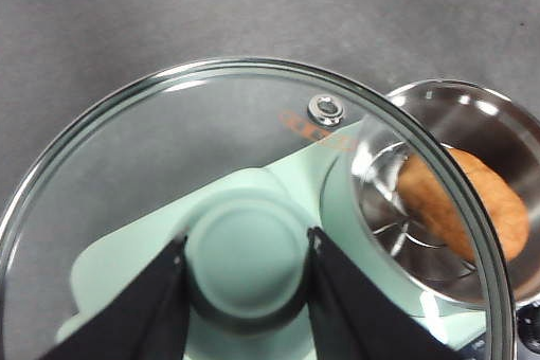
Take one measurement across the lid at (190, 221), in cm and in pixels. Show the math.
Actual size ≈ 15.2 cm
Endpoints: (2, 221), (487, 221)
Apparent size = 487 − 2 = 485 px
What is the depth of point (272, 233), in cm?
11.1
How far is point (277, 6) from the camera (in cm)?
54.1
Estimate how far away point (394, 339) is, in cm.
7.4
